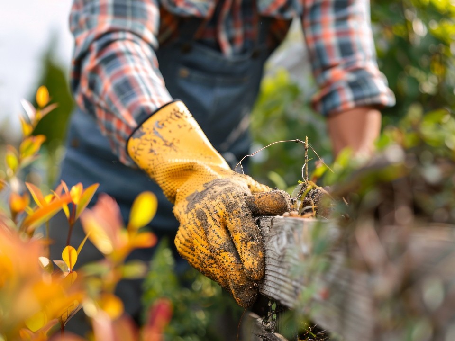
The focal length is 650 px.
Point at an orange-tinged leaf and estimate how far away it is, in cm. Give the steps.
Pixel: (44, 214)
Edges: (21, 229), (69, 196)
Size in pixels = √((69 − 21)² + (229 − 196)²) = 58 px
True size ≈ 4.4 cm
Distance from the camera = focal length × true size ÷ size in pixels = 650 × 4.4 ÷ 58 = 49.3 cm
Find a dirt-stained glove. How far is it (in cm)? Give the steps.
Pixel: (204, 200)
Edges: (156, 112), (255, 295)
Size in pixels = √((255 − 156)² + (295 − 112)²) = 208 px
True size ≈ 25.6 cm
Distance from the camera = focal length × true size ÷ size in pixels = 650 × 25.6 ÷ 208 = 80.0 cm
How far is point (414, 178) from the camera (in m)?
0.519
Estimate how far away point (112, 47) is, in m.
0.990
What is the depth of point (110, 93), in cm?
96.6
